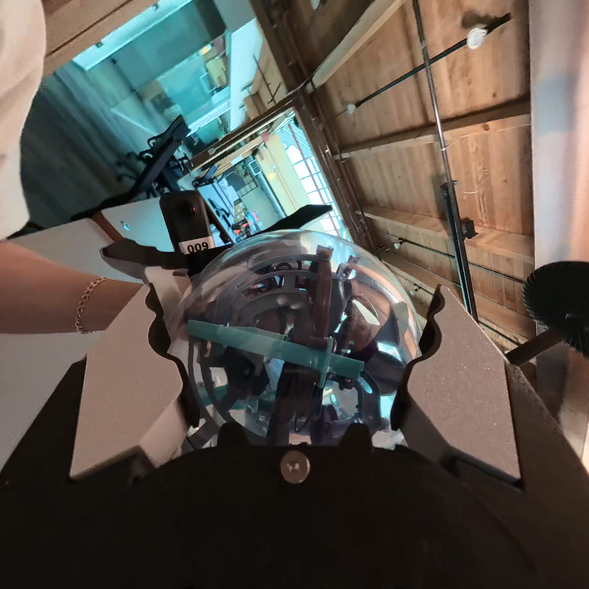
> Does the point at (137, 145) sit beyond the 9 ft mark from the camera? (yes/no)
yes
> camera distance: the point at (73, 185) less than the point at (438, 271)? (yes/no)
yes
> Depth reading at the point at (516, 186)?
About 7.9 ft from the camera.
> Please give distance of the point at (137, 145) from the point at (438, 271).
About 19.5 ft apart.
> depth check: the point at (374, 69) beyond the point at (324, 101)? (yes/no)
no
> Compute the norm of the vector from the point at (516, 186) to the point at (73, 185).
About 13.2 ft.
